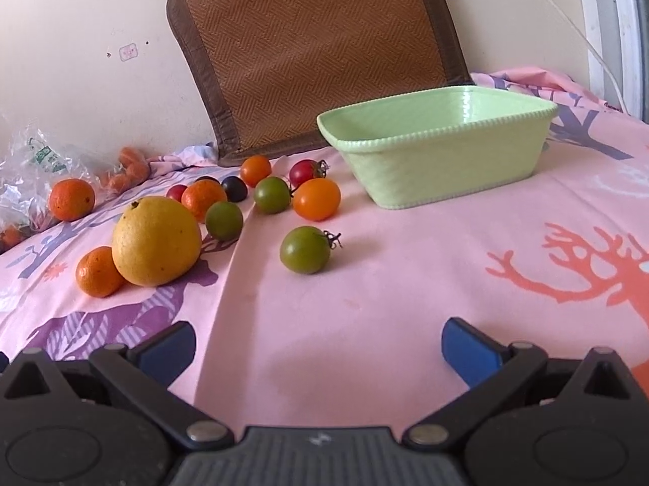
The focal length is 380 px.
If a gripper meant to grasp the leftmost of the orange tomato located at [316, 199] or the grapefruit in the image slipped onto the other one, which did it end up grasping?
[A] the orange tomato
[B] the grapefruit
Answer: A
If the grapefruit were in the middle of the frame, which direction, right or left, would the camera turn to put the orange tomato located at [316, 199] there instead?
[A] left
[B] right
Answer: B
